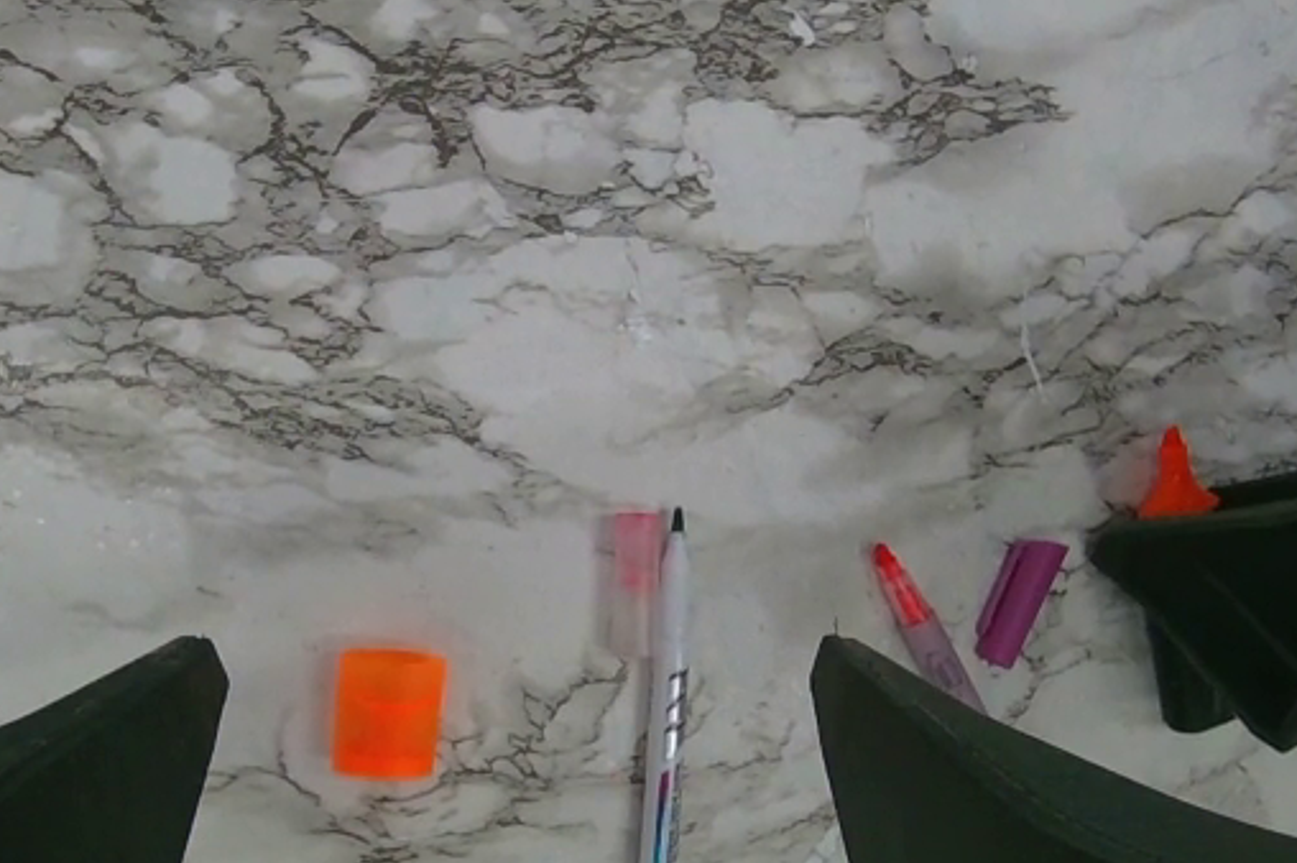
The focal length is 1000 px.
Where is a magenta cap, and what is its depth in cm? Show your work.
Position in the image: (1032, 560)
Edges: (989, 659), (1040, 543)
Size in pixels = √((1040 − 989)² + (659 − 543)²) = 127 px
Physical size ≈ 3.9 cm
Distance from the camera = focal length × physical size ÷ size in pixels = 1000 × 3.9 ÷ 127 = 30.7 cm
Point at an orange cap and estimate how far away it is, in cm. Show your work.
Position in the image: (386, 705)
Edges: (380, 777), (394, 650)
Size in pixels = √((394 − 380)² + (777 − 650)²) = 128 px
Physical size ≈ 3.2 cm
Distance from the camera = focal length × physical size ÷ size in pixels = 1000 × 3.2 ÷ 128 = 25.0 cm
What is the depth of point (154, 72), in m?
0.24
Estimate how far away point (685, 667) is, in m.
0.28
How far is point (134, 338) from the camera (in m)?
0.24
